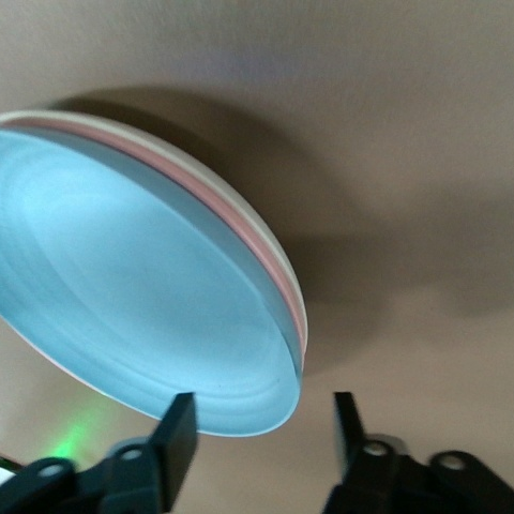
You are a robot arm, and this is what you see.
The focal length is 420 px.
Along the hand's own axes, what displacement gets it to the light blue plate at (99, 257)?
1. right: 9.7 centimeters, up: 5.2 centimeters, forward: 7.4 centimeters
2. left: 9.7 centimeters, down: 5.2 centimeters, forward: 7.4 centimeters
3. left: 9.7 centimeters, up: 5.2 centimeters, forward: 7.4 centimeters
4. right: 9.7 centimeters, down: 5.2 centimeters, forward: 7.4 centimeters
3.
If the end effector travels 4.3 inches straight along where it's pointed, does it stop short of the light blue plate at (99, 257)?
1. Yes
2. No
2.
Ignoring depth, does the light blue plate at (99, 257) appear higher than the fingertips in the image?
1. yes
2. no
1.
